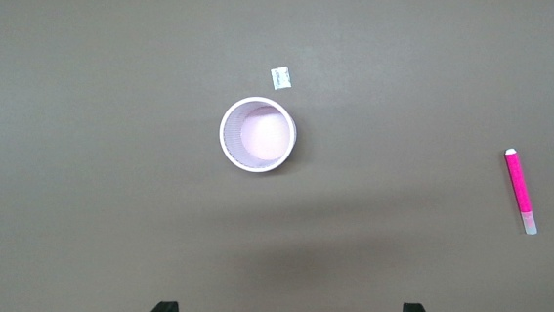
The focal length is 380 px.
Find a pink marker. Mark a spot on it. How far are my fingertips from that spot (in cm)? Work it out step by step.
Where the fingertips would meet: pixel (291, 311), depth ≈ 16.4 cm
Pink marker: pixel (513, 161), depth ≈ 54.6 cm
Ahead = object depth - fingertip depth = 54.6 - 16.4 = 38.2 cm
Right of the fingertips ≈ 29.7 cm
Down from the fingertips ≈ -7.2 cm
Straight-line distance = √(ahead² + right² + down²) = √(38.2² + 29.7² + (-7.2)²) = 48.9 cm
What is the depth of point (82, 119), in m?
0.542
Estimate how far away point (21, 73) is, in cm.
53.2
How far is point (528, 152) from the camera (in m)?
0.550
